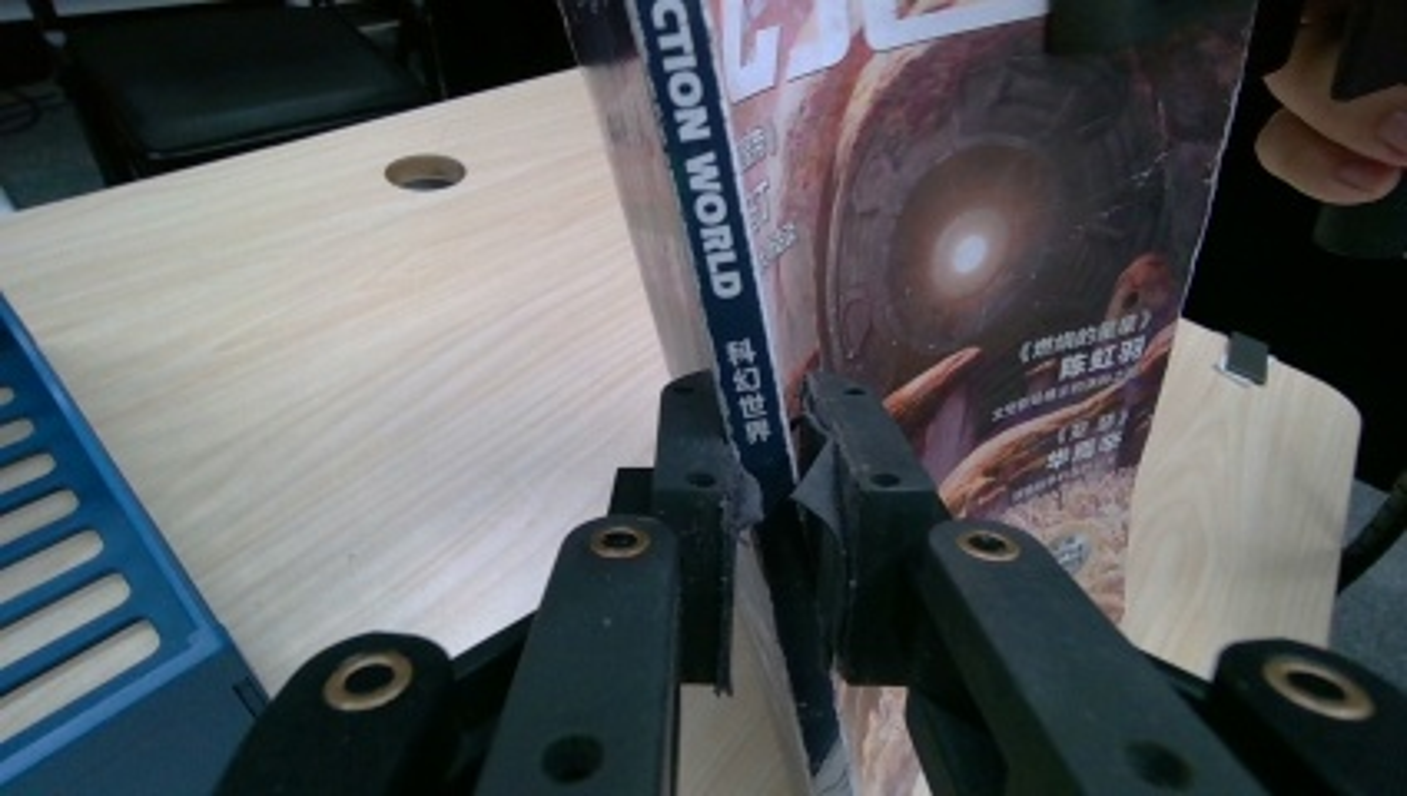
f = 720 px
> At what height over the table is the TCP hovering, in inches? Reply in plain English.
I'd estimate 5.9 inches.
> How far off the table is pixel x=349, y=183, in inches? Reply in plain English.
It's 0.0 inches up.
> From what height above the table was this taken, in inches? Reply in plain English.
The camera is at 9.1 inches.
